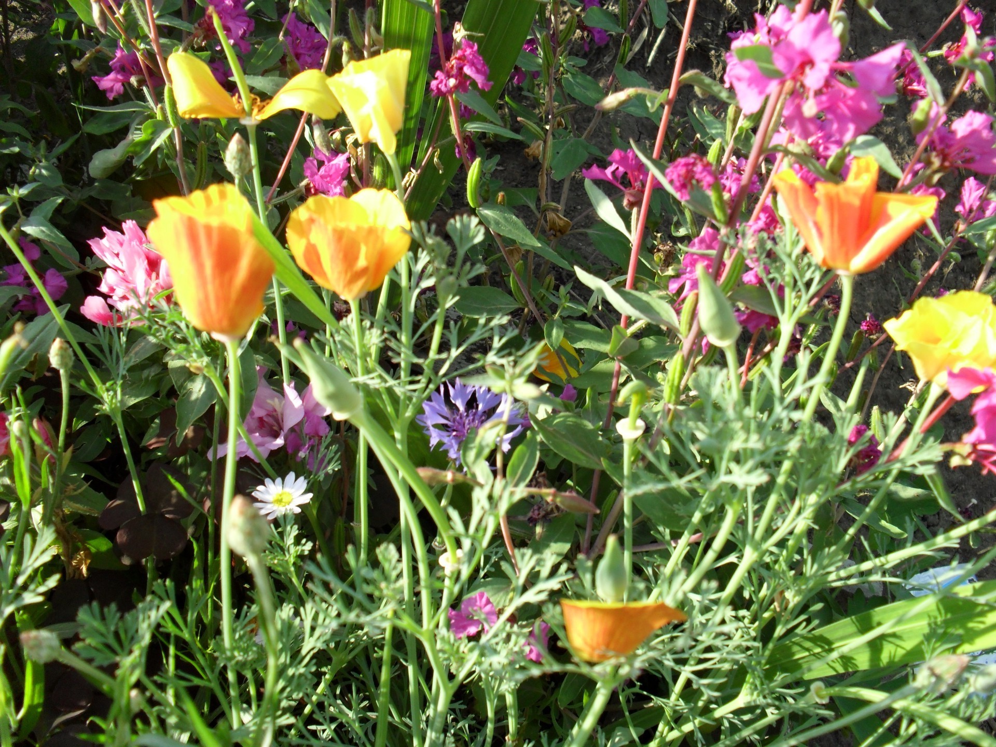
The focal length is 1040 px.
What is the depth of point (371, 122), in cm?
38.2
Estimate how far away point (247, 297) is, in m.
0.295
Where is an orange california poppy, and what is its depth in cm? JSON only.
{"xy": [852, 217], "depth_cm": 31.6}
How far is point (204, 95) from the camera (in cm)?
40.8
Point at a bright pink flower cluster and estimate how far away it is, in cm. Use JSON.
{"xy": [812, 77], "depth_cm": 32.5}
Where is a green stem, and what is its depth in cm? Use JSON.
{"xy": [224, 526], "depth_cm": 32.2}
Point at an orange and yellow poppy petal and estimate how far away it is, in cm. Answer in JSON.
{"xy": [213, 258], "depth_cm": 28.6}
